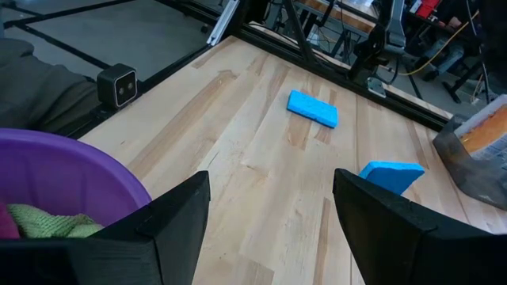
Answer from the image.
Input: Shifting the gripper to the camera's left: is that moving closer to the blue sponge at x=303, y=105?
Output: no
Input: Taking leftward in the camera view as positive, is the sideways position of the blue sponge minus that of the gripper positive or negative?
Output: negative
